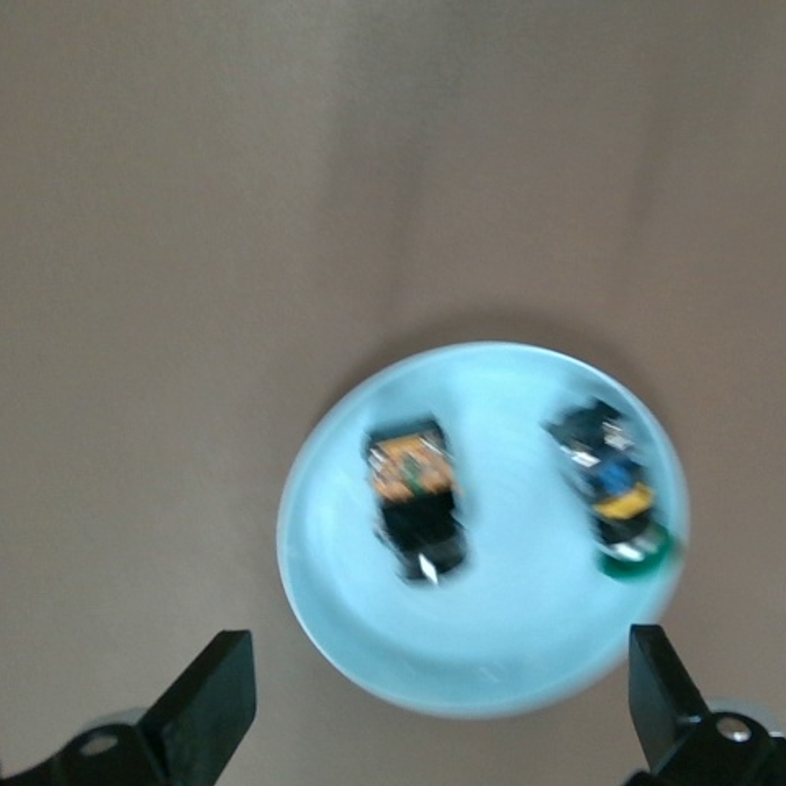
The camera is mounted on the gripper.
How far in the gripper's pointing direction does the blue plate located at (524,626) lie beyond the fingertips (inches)? Return JSON. Answer: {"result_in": 6.2}
Lateral shift needed to align the end effector with the blue plate (inches)? Return JSON. Use signs: + is left. Answer: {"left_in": -1.2}
